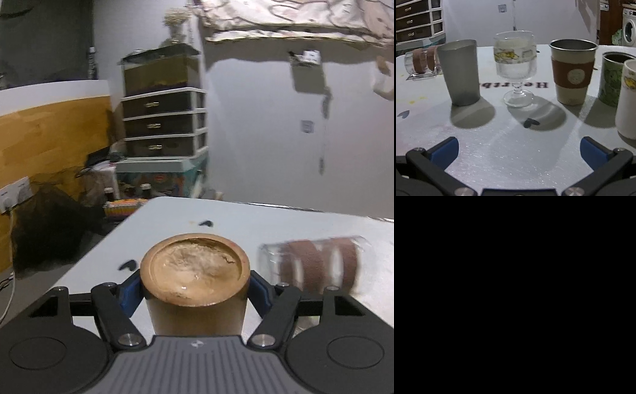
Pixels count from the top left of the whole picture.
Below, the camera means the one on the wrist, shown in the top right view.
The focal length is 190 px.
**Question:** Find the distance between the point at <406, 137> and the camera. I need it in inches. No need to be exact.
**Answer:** 11 inches

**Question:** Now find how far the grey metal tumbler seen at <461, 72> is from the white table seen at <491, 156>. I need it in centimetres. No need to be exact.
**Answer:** 16 centimetres

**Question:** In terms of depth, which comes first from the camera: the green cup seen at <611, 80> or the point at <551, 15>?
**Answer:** the green cup seen at <611, 80>

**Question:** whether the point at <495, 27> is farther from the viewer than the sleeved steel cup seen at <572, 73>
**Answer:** yes

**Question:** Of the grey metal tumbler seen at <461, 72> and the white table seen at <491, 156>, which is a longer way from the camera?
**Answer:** the grey metal tumbler

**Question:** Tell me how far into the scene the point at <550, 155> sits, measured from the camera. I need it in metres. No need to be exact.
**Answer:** 0.23 metres

